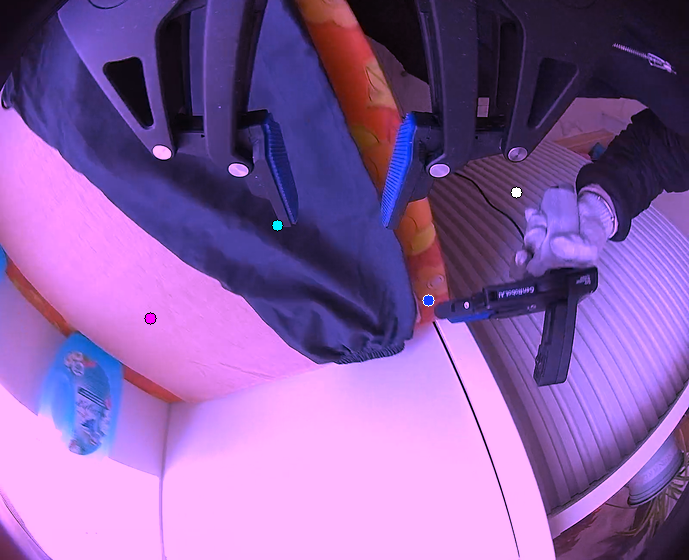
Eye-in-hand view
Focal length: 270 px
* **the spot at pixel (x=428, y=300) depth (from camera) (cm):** 34
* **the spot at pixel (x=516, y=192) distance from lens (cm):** 68
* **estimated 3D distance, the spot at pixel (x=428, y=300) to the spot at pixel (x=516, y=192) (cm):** 65
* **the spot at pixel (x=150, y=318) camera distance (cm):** 29
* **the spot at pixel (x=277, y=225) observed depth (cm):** 22
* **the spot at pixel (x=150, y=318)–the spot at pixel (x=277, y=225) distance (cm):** 24
